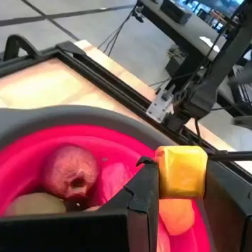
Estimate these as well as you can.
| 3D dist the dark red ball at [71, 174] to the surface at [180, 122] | 47.7 centimeters. |
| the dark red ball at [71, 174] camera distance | 17.2 centimeters. |
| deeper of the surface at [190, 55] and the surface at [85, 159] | The surface at [190, 55]. |
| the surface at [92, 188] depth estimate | 18.5 centimeters. |
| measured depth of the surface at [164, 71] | 295.2 centimeters. |
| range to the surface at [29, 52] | 55.1 centimeters. |
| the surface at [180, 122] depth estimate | 60.7 centimeters. |
